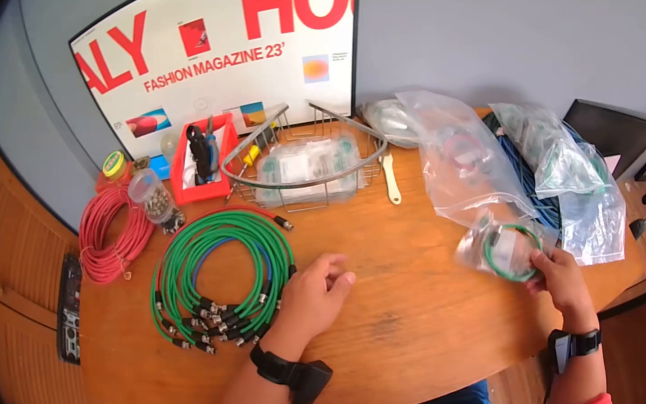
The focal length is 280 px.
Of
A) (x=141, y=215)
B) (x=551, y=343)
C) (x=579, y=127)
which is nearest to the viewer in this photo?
(x=551, y=343)

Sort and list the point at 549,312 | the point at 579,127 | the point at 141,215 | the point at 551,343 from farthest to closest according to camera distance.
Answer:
the point at 579,127, the point at 141,215, the point at 549,312, the point at 551,343

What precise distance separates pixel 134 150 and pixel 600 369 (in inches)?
40.25

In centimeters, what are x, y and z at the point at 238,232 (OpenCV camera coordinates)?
(-15.0, 5.2, 47.4)

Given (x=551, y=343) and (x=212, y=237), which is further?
(x=212, y=237)

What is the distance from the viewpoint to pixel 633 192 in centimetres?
115.2

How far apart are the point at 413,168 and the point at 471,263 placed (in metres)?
0.220

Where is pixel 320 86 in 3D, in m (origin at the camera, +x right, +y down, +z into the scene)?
(-0.013, -0.237, 0.536)

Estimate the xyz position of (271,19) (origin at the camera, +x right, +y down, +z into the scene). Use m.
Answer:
(-0.104, -0.312, 0.401)

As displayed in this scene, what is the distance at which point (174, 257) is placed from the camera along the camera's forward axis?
462 mm

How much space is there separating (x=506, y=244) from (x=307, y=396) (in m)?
0.390

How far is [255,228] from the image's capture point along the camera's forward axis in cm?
47.4

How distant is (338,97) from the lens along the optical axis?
564 millimetres

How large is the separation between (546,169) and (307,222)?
1.491 feet

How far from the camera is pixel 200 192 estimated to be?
0.500m

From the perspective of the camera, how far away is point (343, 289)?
1.213ft

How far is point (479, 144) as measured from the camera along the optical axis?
19.89 inches

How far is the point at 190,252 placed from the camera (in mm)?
468

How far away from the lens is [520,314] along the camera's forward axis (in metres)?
0.349

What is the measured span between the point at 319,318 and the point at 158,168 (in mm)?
539

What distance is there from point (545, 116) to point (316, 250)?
1.848ft

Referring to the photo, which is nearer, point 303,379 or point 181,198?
point 303,379
